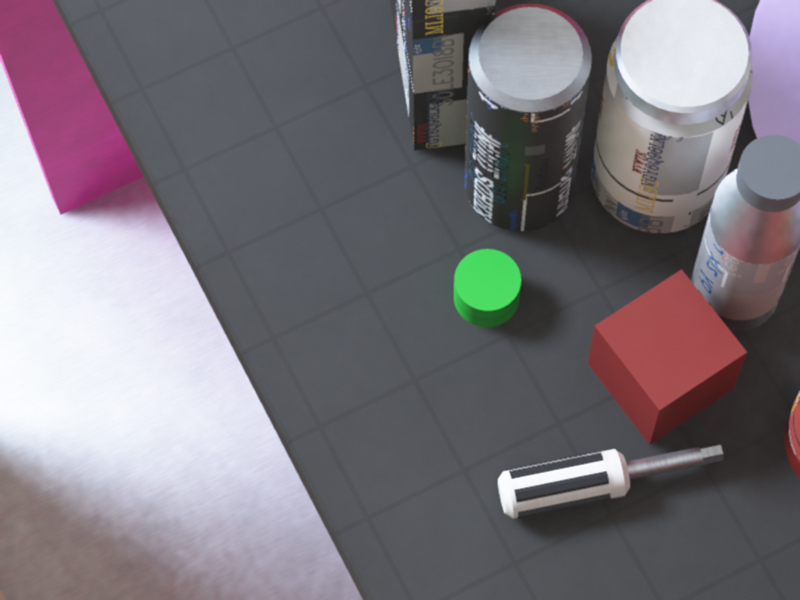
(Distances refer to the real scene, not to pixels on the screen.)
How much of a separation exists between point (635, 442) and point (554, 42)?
0.643ft

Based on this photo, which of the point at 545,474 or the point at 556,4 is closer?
the point at 545,474

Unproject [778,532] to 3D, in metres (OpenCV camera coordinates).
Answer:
(0.173, 0.106, 1.017)

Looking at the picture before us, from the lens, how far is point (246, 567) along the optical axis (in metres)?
1.842

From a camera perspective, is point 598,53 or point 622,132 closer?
point 622,132

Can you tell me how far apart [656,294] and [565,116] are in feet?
0.321

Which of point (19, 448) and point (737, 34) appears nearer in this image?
point (737, 34)

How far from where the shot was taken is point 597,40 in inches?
43.84

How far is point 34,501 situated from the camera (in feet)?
6.122

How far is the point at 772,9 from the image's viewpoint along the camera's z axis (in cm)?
110.0

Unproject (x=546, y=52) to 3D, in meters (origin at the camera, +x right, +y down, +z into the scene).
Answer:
(0.063, -0.106, 0.960)

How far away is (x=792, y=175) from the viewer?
0.934 meters

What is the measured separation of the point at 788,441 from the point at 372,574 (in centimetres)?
20.0

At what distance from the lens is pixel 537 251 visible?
1071 mm

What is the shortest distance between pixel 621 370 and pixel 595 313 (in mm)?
59

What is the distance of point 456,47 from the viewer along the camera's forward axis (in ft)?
3.280

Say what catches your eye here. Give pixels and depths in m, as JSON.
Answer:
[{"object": "cylinder", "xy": [487, 288], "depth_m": 1.041}, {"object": "block", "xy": [665, 356], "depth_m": 0.998}]

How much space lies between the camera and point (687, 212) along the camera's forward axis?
1049 mm
